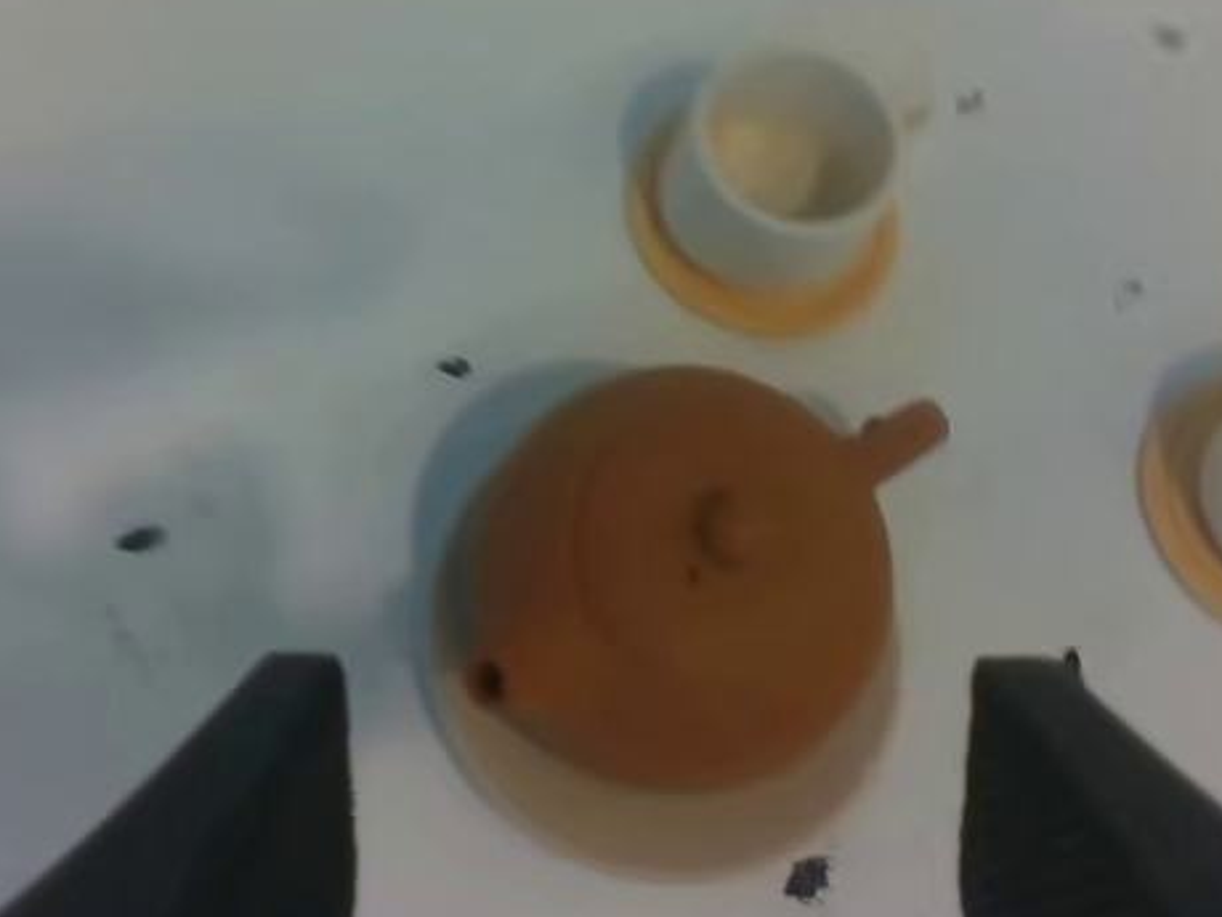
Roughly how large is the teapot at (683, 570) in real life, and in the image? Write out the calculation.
Physical span ≈ 8.5 cm
Edges: (663, 791), (703, 370)
Span in the image = √((703 - 663)² + (791 - 370)²) = 423 px
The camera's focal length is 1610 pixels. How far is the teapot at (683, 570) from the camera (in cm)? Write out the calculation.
Distance = focal length × physical span / span in the image = 1610 × 8.5 / 423 = 32.4 cm
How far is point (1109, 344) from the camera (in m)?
0.43
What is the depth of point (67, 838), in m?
0.33
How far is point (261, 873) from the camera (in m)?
0.10
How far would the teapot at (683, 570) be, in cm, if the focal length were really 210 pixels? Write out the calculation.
Distance = focal length × physical span / span in the image = 210 × 8.5 / 423 = 4.2 cm
